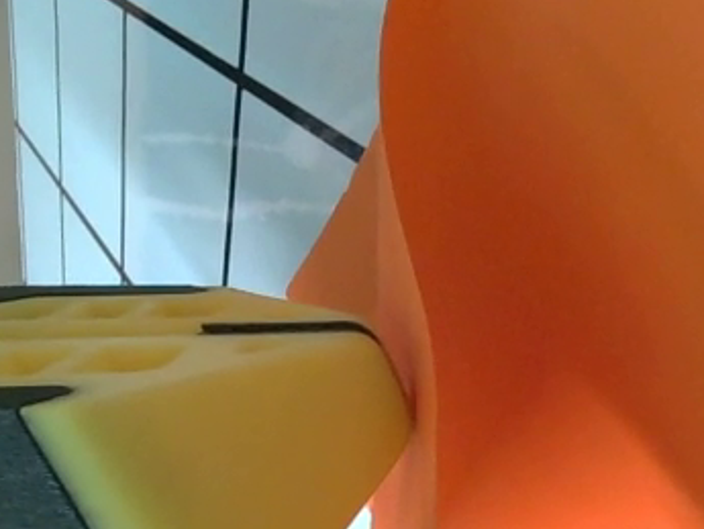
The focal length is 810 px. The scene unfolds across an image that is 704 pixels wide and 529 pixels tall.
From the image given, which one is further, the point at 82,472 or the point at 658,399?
the point at 658,399

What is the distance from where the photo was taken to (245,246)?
227 millimetres

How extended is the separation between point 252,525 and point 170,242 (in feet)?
0.674

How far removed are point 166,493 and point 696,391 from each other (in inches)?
2.58

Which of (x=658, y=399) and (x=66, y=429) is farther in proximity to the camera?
(x=658, y=399)

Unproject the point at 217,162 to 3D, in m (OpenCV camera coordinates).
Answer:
(-0.037, -0.028, 0.239)

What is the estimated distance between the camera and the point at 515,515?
4.81 inches

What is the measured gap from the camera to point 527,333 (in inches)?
4.71

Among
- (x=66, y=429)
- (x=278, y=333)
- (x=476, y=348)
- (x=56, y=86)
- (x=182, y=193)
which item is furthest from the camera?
(x=56, y=86)

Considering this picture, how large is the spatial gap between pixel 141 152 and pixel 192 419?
0.228 meters

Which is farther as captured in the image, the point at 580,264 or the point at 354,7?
the point at 354,7

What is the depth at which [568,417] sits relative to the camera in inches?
4.54

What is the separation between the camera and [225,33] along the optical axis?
8.89 inches

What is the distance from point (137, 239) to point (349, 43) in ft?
0.546

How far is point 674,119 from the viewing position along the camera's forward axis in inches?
3.90

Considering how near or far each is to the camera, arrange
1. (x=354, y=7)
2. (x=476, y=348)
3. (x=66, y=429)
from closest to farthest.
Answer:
(x=66, y=429)
(x=476, y=348)
(x=354, y=7)

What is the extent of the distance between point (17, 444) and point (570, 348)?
73 millimetres

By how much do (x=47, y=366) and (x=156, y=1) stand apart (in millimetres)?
201

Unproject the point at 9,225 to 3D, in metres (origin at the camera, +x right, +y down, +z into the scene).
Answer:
(-0.238, -0.025, 0.608)

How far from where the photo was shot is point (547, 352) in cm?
11.7

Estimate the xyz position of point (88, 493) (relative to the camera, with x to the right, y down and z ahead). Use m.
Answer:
(-0.025, 0.022, 0.077)

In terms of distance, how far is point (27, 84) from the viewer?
0.458 metres

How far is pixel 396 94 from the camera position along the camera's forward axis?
136 millimetres
